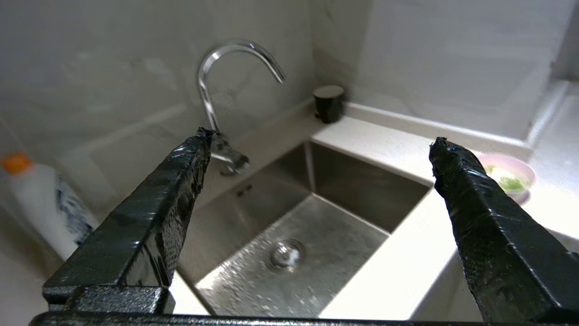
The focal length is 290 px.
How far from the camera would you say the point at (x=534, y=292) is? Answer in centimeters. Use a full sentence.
From the look of it, the point at (x=534, y=292) is 6.8 centimetres from the camera.
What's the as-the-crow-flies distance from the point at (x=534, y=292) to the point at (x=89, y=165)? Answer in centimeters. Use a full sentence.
distance from the point at (x=534, y=292) to the point at (x=89, y=165) is roughly 73.0 centimetres
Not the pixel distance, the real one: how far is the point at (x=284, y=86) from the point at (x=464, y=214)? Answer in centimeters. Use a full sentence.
The segment joining the point at (x=284, y=86) and the point at (x=464, y=214) has a length of 85.7 centimetres.
